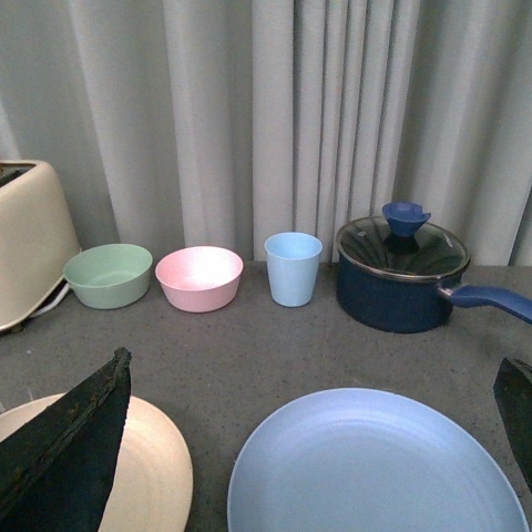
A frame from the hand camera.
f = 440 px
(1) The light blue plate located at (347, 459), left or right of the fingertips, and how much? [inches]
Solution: right: 2.3 inches
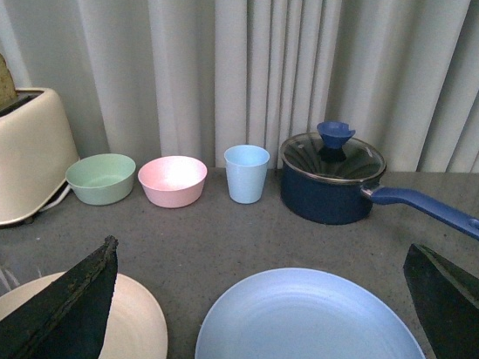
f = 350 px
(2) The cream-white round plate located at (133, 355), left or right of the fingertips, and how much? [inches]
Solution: left: 4.2 inches
